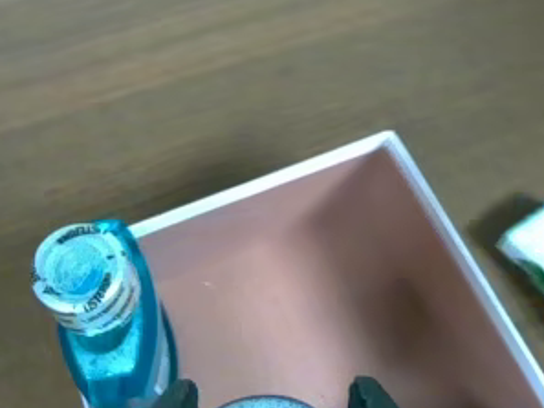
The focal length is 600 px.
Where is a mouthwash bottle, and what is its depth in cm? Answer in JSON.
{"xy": [92, 280], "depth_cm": 19.6}
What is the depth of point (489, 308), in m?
0.289
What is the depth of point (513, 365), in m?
0.283
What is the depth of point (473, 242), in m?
0.401
